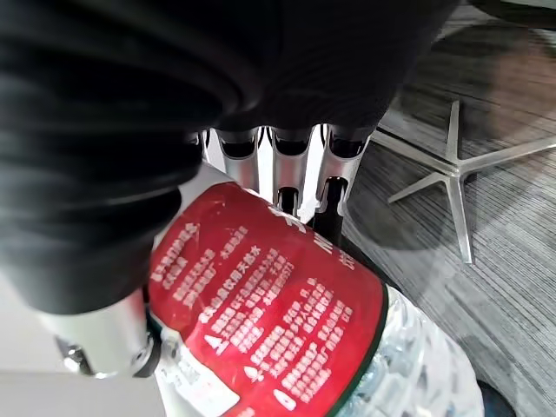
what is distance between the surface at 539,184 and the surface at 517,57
33.1 centimeters

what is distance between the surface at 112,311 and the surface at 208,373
2.9 centimeters

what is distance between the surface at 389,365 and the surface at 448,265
76.0 centimeters

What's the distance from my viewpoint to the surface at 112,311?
6.3 centimeters

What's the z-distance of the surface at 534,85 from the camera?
58.3 centimeters

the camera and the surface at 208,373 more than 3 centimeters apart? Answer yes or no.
yes

